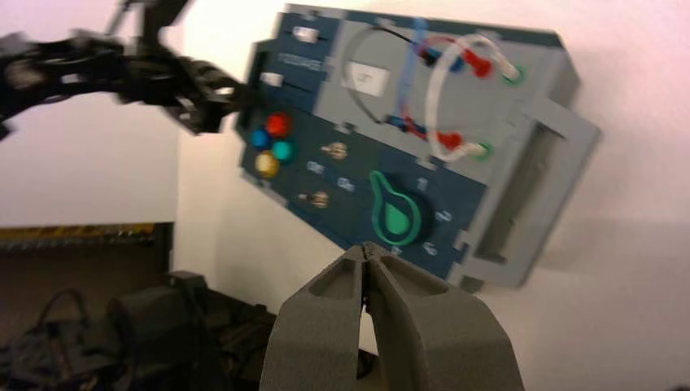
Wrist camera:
The range from the camera to the point at (252, 261) is 22.9 inches.
The point at (39, 168) lies at roughly 23.2 inches from the camera.
The point at (570, 235) sits 11.4 inches from the camera.
Relative to the camera, the point at (408, 126) sits at a depth of 11.7 inches.
The image puts the point at (94, 326) at a depth of 17.9 inches.
The point at (395, 357) has a depth from the camera of 4.1 inches.
From the viewpoint of this photo, the point at (670, 144) is 9.9 inches away.
